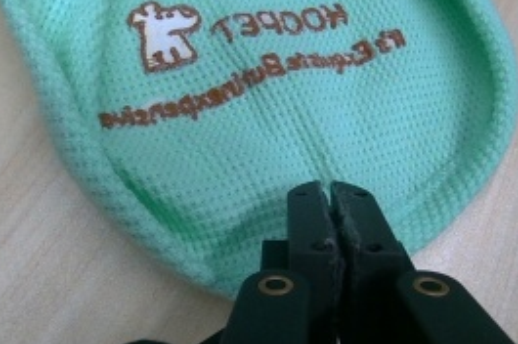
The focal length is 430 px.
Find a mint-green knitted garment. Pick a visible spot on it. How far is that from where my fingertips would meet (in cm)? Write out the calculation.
Where the fingertips would meet: at (325, 219), depth ≈ 11.4 cm
Mint-green knitted garment: at (245, 77), depth ≈ 11.0 cm
Forward = object depth − fingertip depth = 11.0 − 11.4 = -0.4 cm
Right of the fingertips ≈ -2.1 cm
Down from the fingertips ≈ -3.7 cm
Straight-line distance = √(forward² + right² + down²) = √((-0.4)² + (-2.1)² + (-3.7)²) = 4.3 cm
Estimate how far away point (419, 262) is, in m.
0.103
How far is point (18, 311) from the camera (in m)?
0.099
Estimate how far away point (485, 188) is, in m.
0.130
